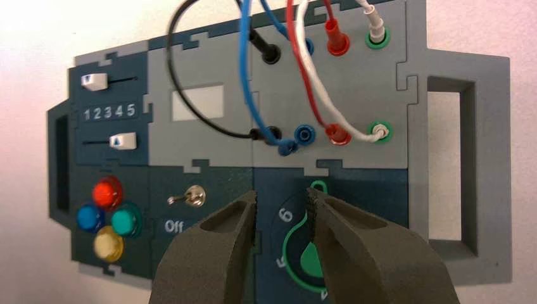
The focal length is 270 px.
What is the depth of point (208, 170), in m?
0.207
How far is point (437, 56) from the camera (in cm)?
14.8
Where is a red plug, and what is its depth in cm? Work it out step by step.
Position in the image: (340, 137)
Edge pixels: (328, 126), (346, 144)
Span in the image = √((346 - 328)² + (144 - 126)²) = 25 px
Real span ≈ 1.6 cm
Depth = focal length × real span / span in the image = 270 × 1.6 / 25 = 17.3 cm
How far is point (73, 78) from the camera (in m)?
0.269
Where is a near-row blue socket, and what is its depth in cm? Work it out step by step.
Position in the image: (304, 132)
Edge pixels: (294, 134), (315, 134)
Span in the image = 315 - 294 = 21 px
Real span ≈ 1.3 cm
Depth = focal length × real span / span in the image = 270 × 1.3 / 21 = 16.7 cm
